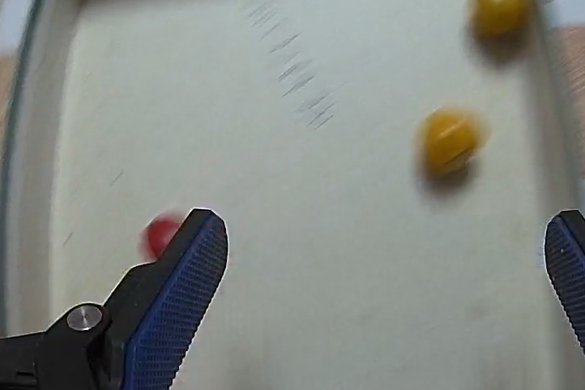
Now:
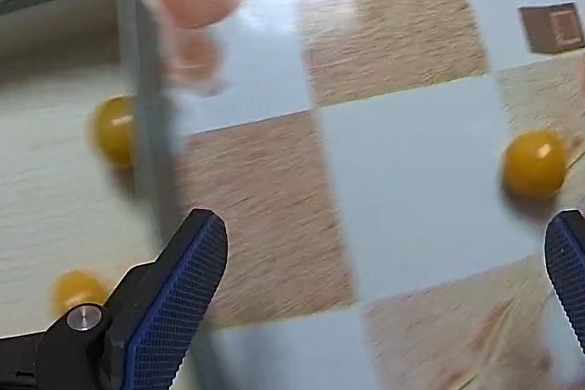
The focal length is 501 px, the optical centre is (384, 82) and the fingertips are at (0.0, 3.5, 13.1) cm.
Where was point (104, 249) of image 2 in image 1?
[463, 102]
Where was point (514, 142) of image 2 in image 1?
out of view
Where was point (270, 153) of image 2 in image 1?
out of view
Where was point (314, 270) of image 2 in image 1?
out of view
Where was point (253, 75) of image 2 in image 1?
out of view
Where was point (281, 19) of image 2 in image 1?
out of view
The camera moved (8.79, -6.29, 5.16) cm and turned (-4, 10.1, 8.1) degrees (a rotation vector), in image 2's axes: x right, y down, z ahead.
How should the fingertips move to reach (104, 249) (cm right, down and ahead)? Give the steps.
Match in image 1: (463, 102)
Lens distortion: too large to triangulate
Depth: about 14.1 cm
Right of the camera: about -9.3 cm
Down from the camera: about 5.5 cm
Offset = (right, down, depth) - fingertips = (-9.3, 5.5, 14.1) - (0.0, 3.5, 13.1) = (-9.3, 2.0, 1.0) cm
Between the fingers? no
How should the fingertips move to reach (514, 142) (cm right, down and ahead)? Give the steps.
Match in image 1: out of view, so can't triangulate
Depth: about 15.7 cm
Right of the camera = (x - centre x) * depth / focal length = (514 - 384) * 15.7 / 501 = 4.1 cm
Down from the camera = (y - centre y) * depth / focal length = (142 - 82) * 15.7 / 501 = 1.9 cm
Offset = (right, down, depth) - fingertips = (4.1, 1.9, 15.7) - (0.0, 3.5, 13.1) = (4.1, -1.6, 2.6) cm
Between the fingers? no
